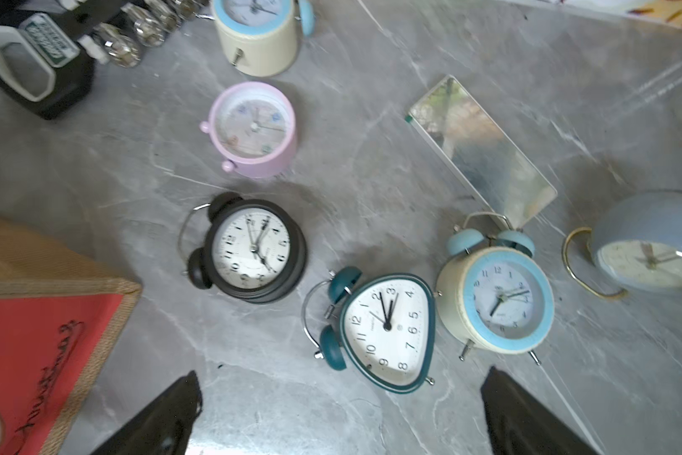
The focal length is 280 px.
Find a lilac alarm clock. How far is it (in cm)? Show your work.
Pixel: (250, 125)
Endpoints: (218, 150), (292, 109)
Apparent size = √((292 − 218)² + (150 − 109)²) = 85 px
True size ≈ 8.2 cm
Distance = focal length × true size / apparent size = 280 × 8.2 / 85 = 27.0 cm
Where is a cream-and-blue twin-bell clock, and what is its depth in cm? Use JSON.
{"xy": [494, 290], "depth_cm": 24.3}
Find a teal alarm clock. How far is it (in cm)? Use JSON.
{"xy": [384, 337], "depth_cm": 23.5}
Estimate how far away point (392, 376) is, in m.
0.227
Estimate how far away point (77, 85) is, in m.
0.297
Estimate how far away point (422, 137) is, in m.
0.320
